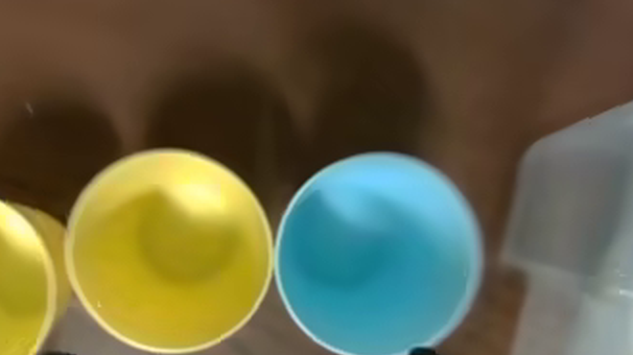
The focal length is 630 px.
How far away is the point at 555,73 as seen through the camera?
346 mm

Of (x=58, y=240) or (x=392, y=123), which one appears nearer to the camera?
(x=58, y=240)

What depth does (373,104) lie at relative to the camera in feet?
1.093

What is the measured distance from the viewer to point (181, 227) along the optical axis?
314 mm

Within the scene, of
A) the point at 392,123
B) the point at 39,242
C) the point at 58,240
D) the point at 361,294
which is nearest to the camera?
the point at 39,242

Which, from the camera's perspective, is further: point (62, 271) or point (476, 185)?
point (476, 185)

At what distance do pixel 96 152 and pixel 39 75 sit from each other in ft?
0.168

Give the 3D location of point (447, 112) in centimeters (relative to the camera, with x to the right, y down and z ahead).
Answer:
(6.7, -3.4, 33.8)

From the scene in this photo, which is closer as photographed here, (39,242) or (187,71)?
(39,242)

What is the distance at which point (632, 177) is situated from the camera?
216mm

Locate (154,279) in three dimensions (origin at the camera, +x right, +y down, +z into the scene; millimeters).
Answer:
(-81, 51, 305)

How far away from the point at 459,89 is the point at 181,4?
153mm

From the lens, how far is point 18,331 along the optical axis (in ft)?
0.941

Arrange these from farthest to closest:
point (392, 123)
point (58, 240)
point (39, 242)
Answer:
point (392, 123) → point (58, 240) → point (39, 242)

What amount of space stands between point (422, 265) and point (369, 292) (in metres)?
0.035

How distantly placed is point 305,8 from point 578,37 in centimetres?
14.4

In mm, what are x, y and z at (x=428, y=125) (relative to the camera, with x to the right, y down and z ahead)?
(57, -27, 336)

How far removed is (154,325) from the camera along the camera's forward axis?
251 mm

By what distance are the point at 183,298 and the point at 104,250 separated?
0.160 ft

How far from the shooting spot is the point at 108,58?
315mm

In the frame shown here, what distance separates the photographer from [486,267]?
0.337 metres

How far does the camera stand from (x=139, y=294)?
275 mm

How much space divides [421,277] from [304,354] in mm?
79
